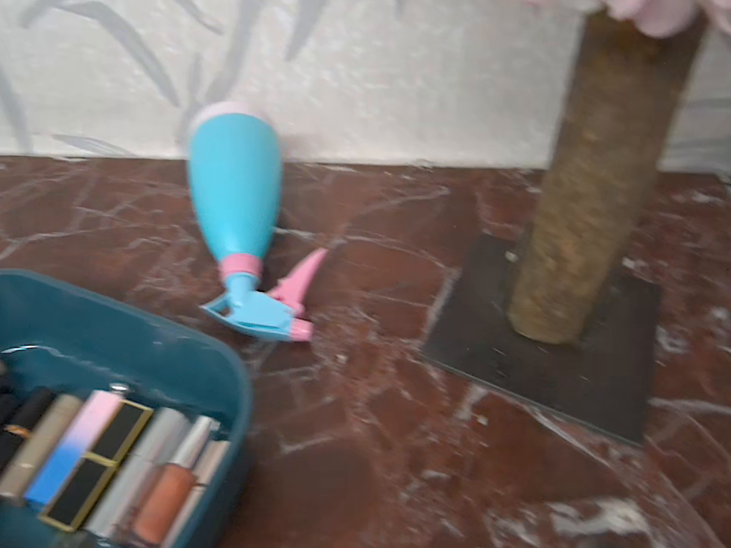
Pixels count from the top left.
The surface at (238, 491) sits 28 cm from the camera.
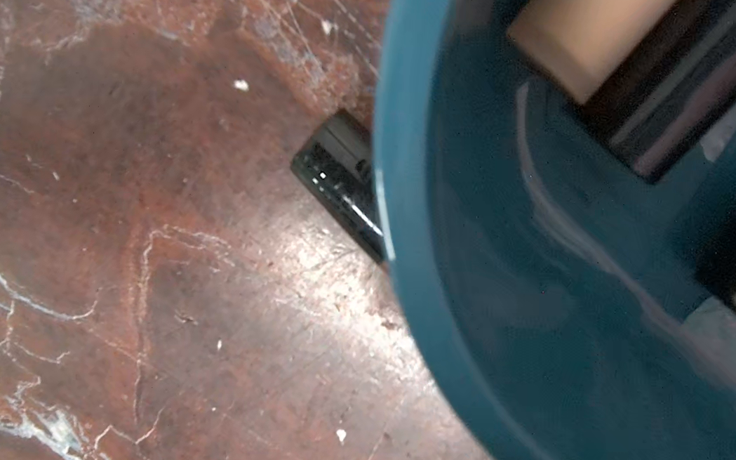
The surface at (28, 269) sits 15 cm from the camera.
